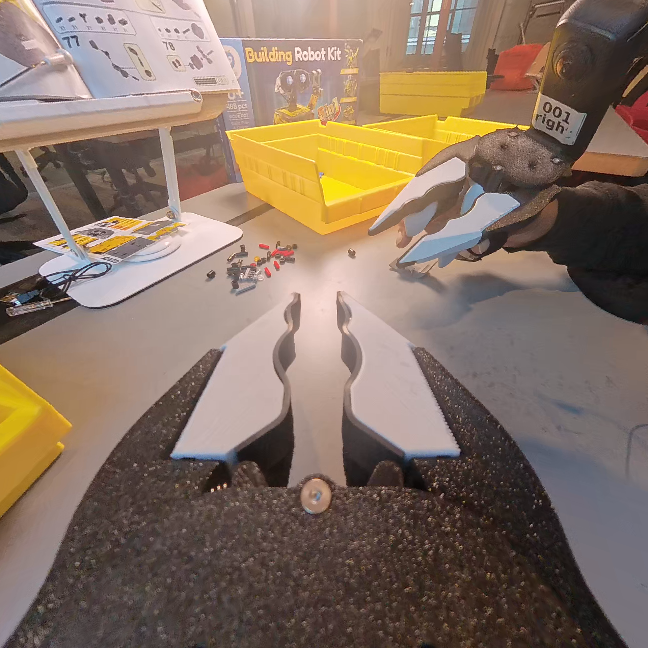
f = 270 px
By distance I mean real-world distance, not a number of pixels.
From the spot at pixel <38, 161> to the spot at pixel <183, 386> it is 4.76 m.
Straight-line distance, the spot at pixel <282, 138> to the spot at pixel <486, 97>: 1.24 m.
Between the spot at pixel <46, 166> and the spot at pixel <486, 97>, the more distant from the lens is the spot at pixel <46, 166>.
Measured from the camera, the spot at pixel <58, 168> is 3.14 m away.
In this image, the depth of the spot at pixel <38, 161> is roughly 3.08 m.
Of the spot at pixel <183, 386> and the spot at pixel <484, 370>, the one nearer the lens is the spot at pixel <183, 386>.
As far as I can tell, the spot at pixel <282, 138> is 0.56 m from the camera.
